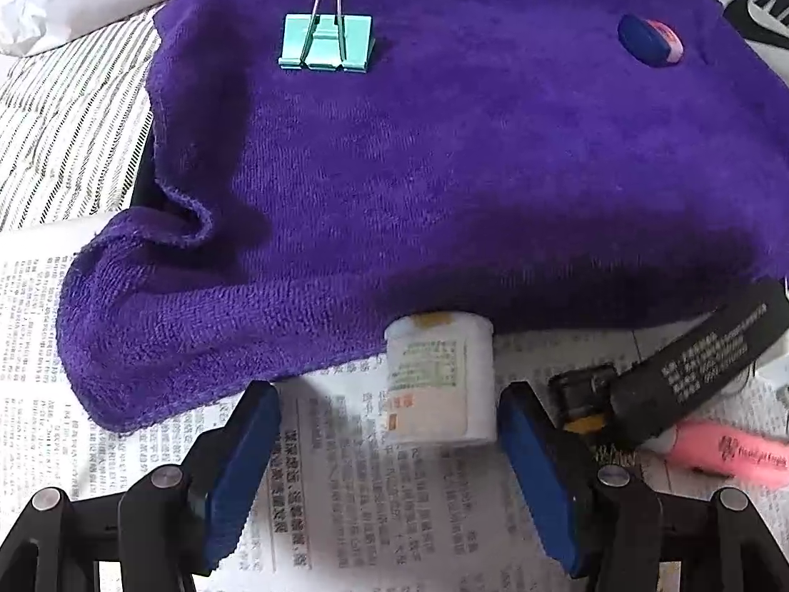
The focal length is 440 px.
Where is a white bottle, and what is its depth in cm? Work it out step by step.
Pixel: (441, 382)
Edge pixels: (440, 312), (440, 445)
Apparent size = 445 - 312 = 133 px
Physical size ≈ 3.1 cm
Distance = focal length × physical size / apparent size = 440 × 3.1 / 133 = 10.3 cm
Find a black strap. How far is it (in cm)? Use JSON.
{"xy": [704, 360], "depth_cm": 9.9}
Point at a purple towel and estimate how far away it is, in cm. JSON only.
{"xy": [468, 153], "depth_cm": 16.1}
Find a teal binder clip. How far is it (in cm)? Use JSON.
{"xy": [327, 33], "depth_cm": 17.6}
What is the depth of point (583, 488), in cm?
6.9
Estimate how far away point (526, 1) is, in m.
0.215
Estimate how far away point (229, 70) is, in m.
0.175
